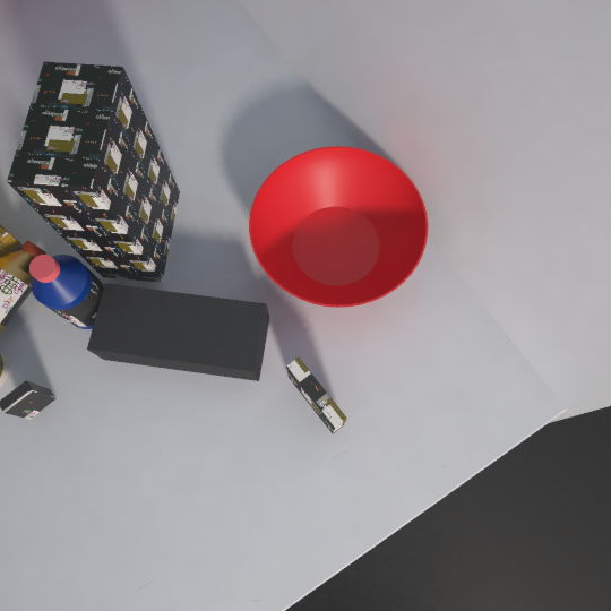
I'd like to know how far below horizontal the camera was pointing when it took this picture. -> approximately 71°
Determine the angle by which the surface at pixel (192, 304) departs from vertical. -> approximately 90°
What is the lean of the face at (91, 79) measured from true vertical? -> approximately 90°
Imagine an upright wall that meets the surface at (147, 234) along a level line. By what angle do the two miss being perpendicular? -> approximately 90°
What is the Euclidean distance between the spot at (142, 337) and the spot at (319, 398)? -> approximately 9 inches
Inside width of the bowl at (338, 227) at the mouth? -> approximately 9 inches
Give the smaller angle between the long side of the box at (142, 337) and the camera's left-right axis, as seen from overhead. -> approximately 8°
